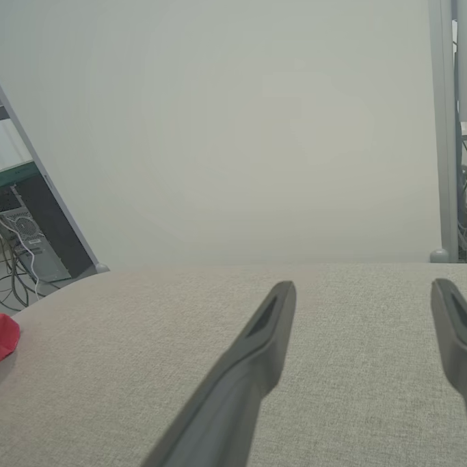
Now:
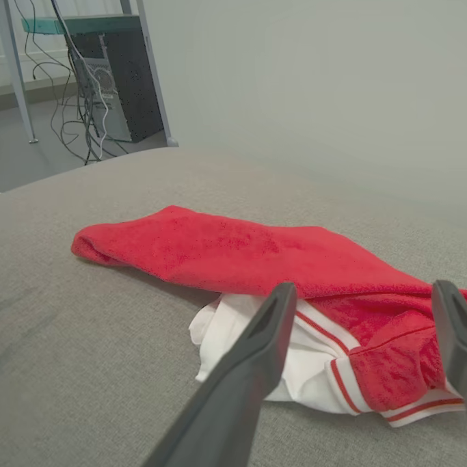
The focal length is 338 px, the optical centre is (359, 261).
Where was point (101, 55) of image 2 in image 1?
[18, 204]
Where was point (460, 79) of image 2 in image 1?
[353, 121]
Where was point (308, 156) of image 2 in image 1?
[239, 238]
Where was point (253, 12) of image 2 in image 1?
[139, 122]
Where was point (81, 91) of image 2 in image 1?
[5, 245]
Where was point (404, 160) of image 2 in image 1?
[331, 212]
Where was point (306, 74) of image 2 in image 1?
[209, 162]
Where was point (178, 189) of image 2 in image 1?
[83, 325]
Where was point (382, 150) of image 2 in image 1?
[307, 209]
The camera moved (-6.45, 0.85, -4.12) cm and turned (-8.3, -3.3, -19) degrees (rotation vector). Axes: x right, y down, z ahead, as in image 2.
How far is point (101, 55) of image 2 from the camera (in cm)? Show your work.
Match in image 1: (18, 204)
Lens distortion: too large to triangulate
Depth by eye ≈ 139.4 cm
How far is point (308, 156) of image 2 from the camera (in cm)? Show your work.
Match in image 1: (239, 238)
Lens distortion: small
Corrected for the turn = (239, 238) rotated by (8.3, 3.3, 19) degrees = (279, 154)
Parallax in x = 279 - 308 = -29 px
Pixels from centre = 279 - 359 = -80 px
Depth = (focal length * move right - pixels from centre * move ahead) / parallax = (338 * (-6.45) - (-80) * (-4.12)) / (-29) = (-2180.1 - 329.6) / (-29) = -2509.7 / (-29) = 86.5 cm
